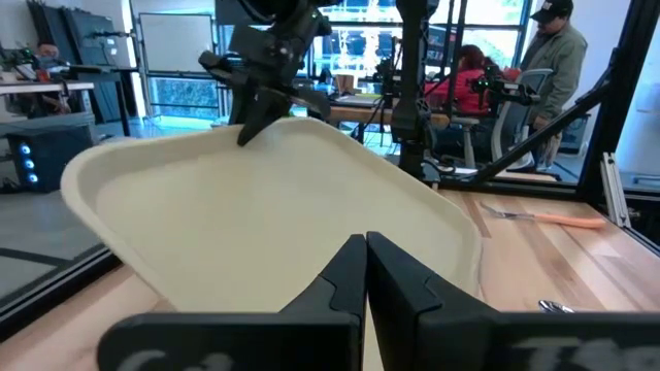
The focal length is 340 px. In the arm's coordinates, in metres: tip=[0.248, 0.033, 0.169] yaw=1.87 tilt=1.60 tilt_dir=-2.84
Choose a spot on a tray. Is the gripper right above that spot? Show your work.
Tray: at (175, 223)
Where the gripper would land: below the image
Gap right in the image ~ -0.138 m
Gap up in the image ~ 0.156 m
Image right, in the arm's axes = (cos(yaw), sin(yaw)) = (cos(1.87), sin(1.87)) = (-0.295, 0.956)
Image up, in the arm's axes = (-sin(yaw), cos(yaw)) = (-0.956, -0.295)
Move = gap right * image right + gap up * image up = -0.138 * (-0.295, 0.956) + 0.156 * (-0.956, -0.295) = (-0.108, -0.178) m
New position = tip + move = (0.248, 0.033) + (-0.108, -0.178) = (0.140, -0.145) m
Length of the move = sqrt((-0.108)**2 + (-0.178)**2) = 0.208 m
Lined up (within 0.02 m)? 0.208 >= 0.02, so no
